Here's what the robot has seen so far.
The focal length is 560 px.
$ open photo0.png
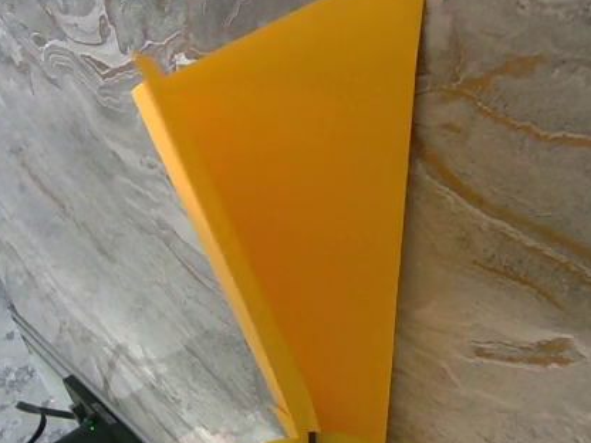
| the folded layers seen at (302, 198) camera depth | 9.6cm |
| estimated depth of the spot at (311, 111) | 9.4cm |
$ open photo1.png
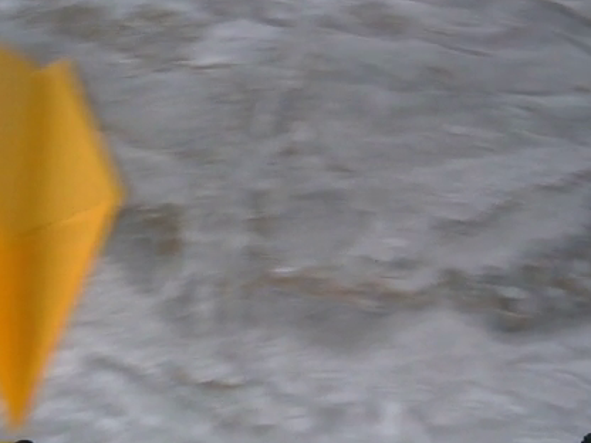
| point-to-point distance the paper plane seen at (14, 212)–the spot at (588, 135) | 32.1cm |
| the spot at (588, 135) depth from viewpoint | 31.4cm |
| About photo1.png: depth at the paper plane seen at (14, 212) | 30.1cm |
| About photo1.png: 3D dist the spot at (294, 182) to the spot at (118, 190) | 9.8cm |
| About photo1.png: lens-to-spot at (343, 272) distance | 29.4cm |
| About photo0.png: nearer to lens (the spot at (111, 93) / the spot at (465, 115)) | the spot at (465, 115) |
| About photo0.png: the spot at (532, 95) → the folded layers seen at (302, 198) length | 4.0cm |
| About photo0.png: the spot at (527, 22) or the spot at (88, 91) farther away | the spot at (88, 91) |
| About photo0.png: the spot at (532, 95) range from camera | 8.7cm |
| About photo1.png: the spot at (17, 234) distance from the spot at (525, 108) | 29.2cm |
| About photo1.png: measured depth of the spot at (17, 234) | 29.8cm |
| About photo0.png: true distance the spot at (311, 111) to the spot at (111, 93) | 13.2cm |
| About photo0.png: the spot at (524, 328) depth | 10.6cm |
